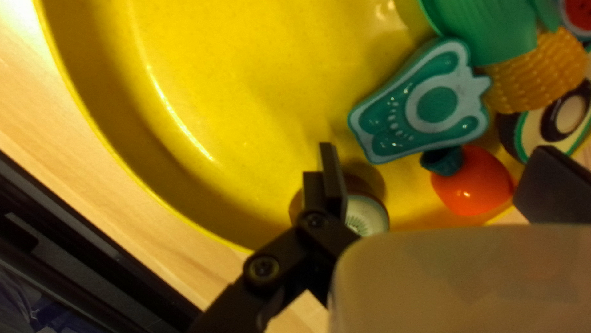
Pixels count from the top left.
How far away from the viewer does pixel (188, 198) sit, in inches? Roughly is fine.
6 in.
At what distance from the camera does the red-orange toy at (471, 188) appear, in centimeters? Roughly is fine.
15 cm.
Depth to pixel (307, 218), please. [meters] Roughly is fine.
0.10 m.
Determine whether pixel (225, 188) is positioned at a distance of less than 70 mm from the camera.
No.
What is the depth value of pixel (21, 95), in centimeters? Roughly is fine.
13 cm.
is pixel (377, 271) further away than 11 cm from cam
No.
